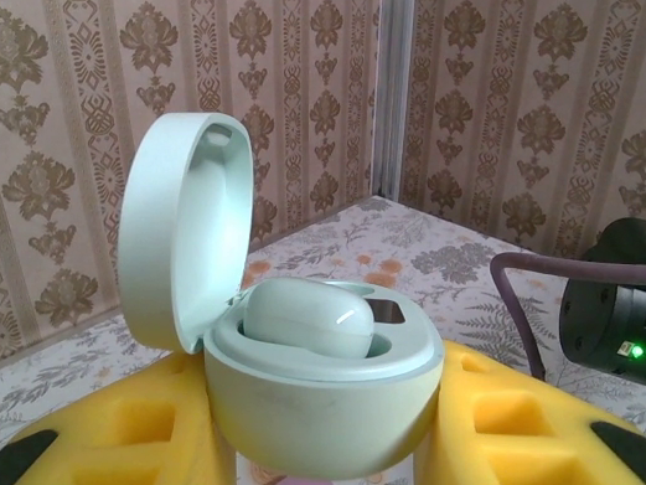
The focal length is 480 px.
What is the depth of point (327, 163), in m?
0.808
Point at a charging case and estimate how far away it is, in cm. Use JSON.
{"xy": [306, 414], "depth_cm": 6.3}
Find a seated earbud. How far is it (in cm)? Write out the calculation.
Pixel: (318, 318)
Opposite edges: (247, 302), (373, 329)
Span in pixels = √((373 - 247)² + (329 - 302)²) = 129 px
Physical span ≈ 2.0 cm
Depth = focal length × physical span / span in pixels = 480 × 2.0 / 129 = 7.4 cm
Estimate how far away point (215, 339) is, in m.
0.074
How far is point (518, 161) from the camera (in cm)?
73.1
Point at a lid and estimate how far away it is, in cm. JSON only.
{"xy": [161, 213], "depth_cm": 6.3}
